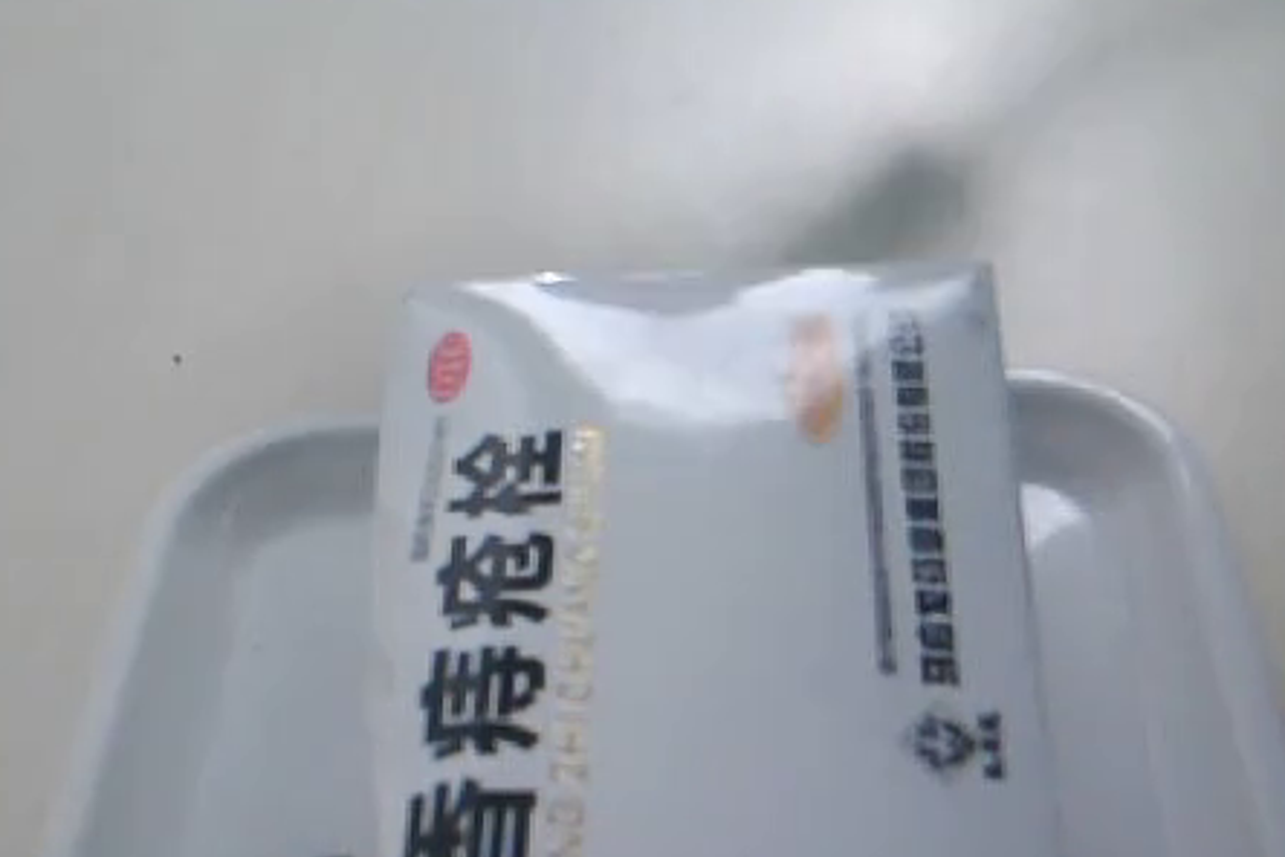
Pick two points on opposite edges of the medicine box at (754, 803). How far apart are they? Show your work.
Physical size ≈ 4.8 cm
Edges: (377, 803), (1052, 803)
Size in the image = 1052 - 377 = 675 px
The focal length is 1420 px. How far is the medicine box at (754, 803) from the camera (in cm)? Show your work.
Distance from the camera = focal length × physical size / size in the image = 1420 × 4.8 / 675 = 10.1 cm
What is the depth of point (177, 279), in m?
0.332
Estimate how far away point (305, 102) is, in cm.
36.9
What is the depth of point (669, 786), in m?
0.101
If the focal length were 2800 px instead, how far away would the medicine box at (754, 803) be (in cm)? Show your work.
Distance from the camera = focal length × physical size / size in the image = 2800 × 4.8 / 675 = 19.9 cm
